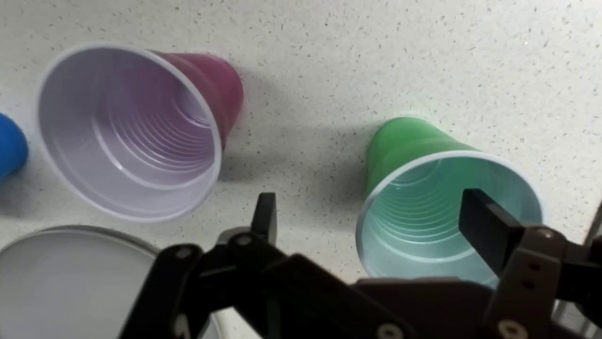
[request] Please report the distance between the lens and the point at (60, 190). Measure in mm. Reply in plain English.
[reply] The depth is 324 millimetres.
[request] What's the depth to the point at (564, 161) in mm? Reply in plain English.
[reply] I'd estimate 275 millimetres.
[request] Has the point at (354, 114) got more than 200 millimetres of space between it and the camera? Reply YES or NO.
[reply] YES
